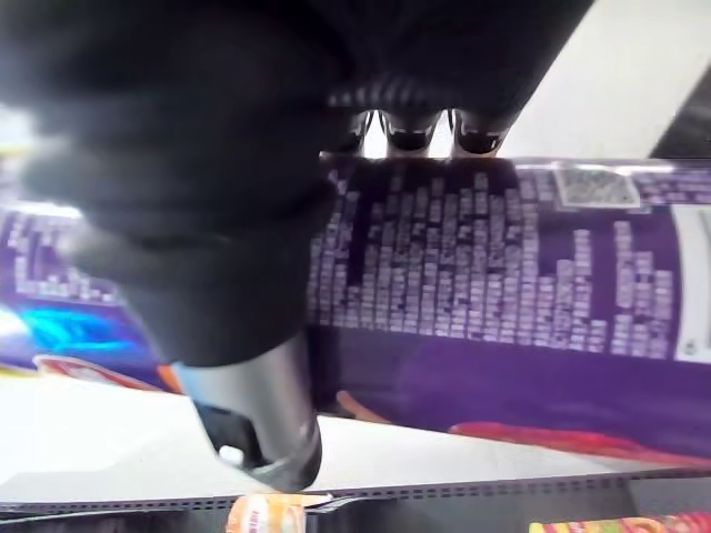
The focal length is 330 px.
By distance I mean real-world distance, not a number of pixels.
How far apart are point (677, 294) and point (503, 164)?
47mm

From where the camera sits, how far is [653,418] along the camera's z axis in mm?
72

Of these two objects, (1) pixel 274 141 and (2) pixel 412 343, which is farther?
(2) pixel 412 343

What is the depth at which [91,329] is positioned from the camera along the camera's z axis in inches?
3.57

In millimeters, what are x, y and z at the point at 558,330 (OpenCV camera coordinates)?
(45, 11, 71)

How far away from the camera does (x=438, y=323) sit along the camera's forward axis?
75 mm

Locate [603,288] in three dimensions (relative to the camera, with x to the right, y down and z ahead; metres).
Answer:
(0.053, 0.002, 0.070)

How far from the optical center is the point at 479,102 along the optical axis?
0.068 m

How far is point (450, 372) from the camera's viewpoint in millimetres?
77

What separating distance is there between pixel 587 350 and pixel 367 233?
0.053 m

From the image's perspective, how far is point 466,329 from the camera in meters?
0.074

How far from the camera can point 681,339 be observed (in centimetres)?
6.7

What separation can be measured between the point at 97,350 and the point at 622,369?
12.9cm

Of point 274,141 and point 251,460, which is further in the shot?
point 251,460

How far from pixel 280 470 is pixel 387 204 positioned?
6.8 cm

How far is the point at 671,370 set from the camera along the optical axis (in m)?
0.068

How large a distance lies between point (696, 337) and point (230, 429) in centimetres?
9.7

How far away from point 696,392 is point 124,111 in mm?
111

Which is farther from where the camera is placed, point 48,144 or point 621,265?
point 621,265

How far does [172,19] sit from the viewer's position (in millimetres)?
35

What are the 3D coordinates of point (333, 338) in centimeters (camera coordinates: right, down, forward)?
(-0.3, 1.4, 8.0)
